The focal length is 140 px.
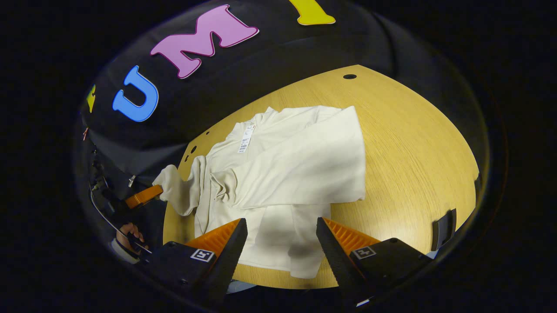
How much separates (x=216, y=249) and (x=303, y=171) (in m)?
0.198

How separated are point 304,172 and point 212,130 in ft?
2.096

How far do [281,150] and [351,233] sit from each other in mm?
241

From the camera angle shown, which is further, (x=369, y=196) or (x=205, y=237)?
(x=369, y=196)

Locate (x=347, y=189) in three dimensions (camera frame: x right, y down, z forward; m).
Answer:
(0.102, 0.051, 0.188)

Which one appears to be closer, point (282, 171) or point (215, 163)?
point (282, 171)

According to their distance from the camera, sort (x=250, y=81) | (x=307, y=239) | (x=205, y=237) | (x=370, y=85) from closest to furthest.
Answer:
1. (x=205, y=237)
2. (x=307, y=239)
3. (x=370, y=85)
4. (x=250, y=81)

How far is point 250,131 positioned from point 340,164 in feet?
1.059

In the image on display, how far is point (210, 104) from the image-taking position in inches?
22.08

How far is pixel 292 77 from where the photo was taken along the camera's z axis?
1.678 feet

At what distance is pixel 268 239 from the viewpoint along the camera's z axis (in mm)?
204

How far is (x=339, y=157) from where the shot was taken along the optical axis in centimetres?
22.5

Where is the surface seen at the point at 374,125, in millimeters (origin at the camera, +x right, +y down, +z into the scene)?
(207, -84, 242)

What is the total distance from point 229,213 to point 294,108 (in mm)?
396

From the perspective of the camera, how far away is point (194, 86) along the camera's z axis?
43.0 centimetres

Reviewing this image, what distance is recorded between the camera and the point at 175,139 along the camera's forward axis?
2.227 ft

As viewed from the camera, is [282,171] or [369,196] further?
[282,171]

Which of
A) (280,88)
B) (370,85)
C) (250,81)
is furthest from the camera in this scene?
(280,88)

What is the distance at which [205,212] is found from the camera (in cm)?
32.7

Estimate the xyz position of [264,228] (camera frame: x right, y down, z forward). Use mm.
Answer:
(-25, 137, 220)

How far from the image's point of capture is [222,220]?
11.26 inches

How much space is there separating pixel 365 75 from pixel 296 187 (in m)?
0.528

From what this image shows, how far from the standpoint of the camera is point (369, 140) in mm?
232
